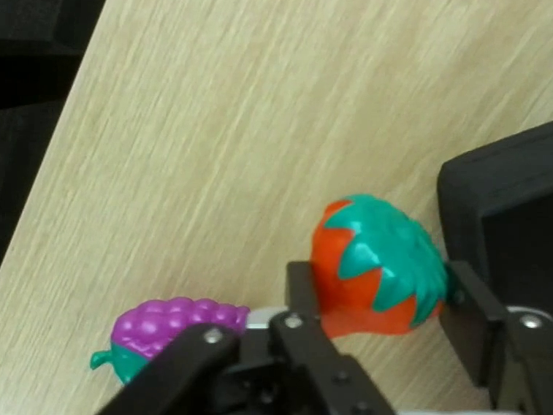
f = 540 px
The point at x=422, y=387 lies at roughly 27.9 cm from the camera.
As the crow flies, the point at x=364, y=228 to the point at x=356, y=85 is 10.2 cm.
The camera sees the point at x=356, y=85 at a depth of 24.0 cm.
Of the point at x=539, y=298 and the point at x=45, y=129, the one sitting further away is the point at x=45, y=129.
